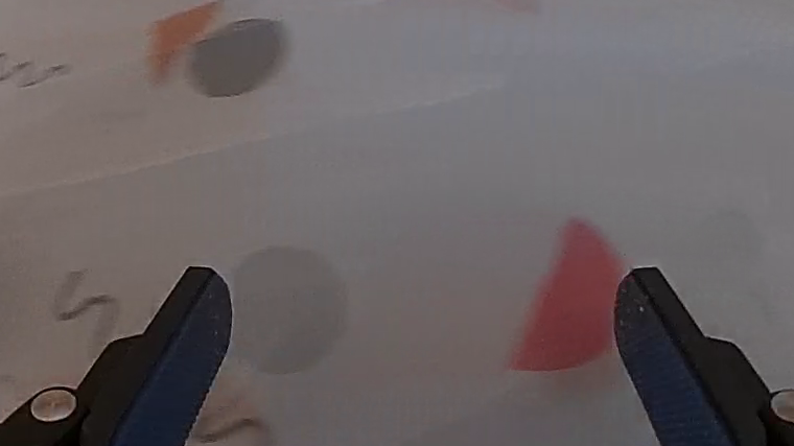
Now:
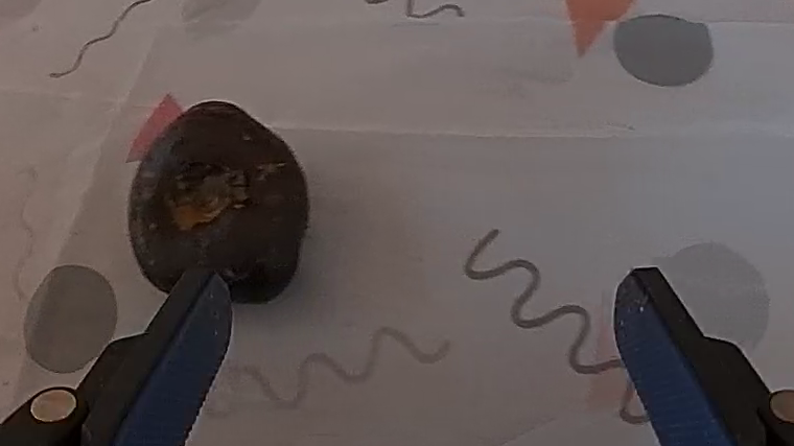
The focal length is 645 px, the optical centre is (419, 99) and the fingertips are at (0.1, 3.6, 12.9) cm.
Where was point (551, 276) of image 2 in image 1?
[127, 307]
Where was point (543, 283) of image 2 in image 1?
[121, 314]
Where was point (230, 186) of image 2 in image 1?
out of view
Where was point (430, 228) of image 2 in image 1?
[29, 279]
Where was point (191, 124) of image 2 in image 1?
out of view
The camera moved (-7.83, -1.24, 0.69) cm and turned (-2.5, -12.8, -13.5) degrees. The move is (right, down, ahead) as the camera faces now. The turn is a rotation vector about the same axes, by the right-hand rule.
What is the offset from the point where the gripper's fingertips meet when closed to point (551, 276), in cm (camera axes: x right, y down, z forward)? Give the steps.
In image 1: (127, 307)
Lens distortion: too large to triangulate
Depth by eye ≈ 14.5 cm
Right of the camera ≈ 3.1 cm
Down from the camera ≈ 4.2 cm
From the fingertips = (right, down, depth) - fingertips = (3.1, 4.2, 14.5) - (0.1, 3.6, 12.9) = (3.0, 0.6, 1.6) cm
Between the fingers? maybe
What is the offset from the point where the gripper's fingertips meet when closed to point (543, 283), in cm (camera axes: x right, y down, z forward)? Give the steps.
In image 1: (121, 314)
Lens distortion: too large to triangulate
Depth by eye ≈ 14.5 cm
Right of the camera ≈ 2.9 cm
Down from the camera ≈ 4.3 cm
From the fingertips = (right, down, depth) - fingertips = (2.9, 4.3, 14.5) - (0.1, 3.6, 12.9) = (2.8, 0.7, 1.6) cm
Between the fingers? maybe
